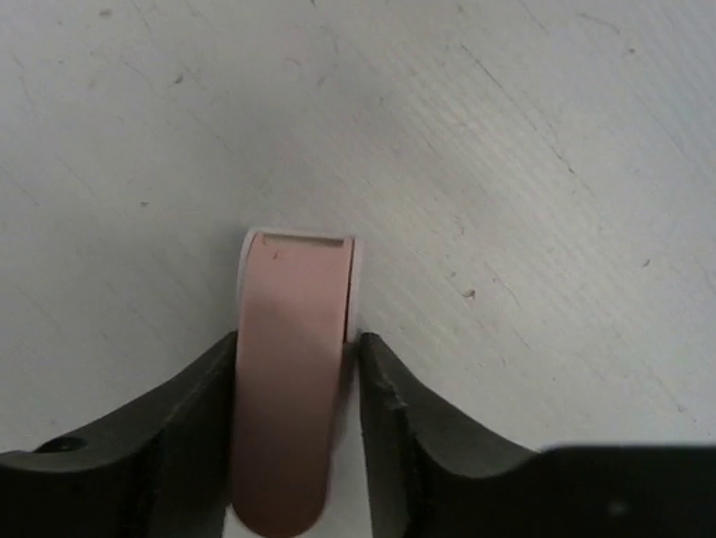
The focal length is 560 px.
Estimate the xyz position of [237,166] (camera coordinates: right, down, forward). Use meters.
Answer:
(-0.031, -0.026, 0.139)

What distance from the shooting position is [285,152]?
0.455ft

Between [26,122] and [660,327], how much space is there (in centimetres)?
17.2

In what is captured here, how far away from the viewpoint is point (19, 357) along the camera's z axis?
148mm

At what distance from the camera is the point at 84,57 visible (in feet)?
0.436

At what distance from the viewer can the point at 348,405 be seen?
146 mm

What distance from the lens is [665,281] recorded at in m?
0.147

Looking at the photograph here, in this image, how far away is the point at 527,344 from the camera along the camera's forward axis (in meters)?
0.150

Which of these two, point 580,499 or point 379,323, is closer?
point 580,499

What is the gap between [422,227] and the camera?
0.143 metres

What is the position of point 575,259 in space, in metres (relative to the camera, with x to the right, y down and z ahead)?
(0.056, -0.002, 0.145)

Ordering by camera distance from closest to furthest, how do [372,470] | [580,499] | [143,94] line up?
[580,499], [372,470], [143,94]

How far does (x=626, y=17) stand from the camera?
134mm

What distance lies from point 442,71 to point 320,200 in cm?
4.3

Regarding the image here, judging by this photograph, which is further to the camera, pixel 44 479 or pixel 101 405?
pixel 101 405

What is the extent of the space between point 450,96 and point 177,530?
0.110 m

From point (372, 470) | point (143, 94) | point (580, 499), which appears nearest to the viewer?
point (580, 499)

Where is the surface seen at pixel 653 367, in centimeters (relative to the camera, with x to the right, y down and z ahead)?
(7.9, 2.7, 15.2)

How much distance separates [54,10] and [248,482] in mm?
121

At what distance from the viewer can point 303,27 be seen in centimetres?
13.3

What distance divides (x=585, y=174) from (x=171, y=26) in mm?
107
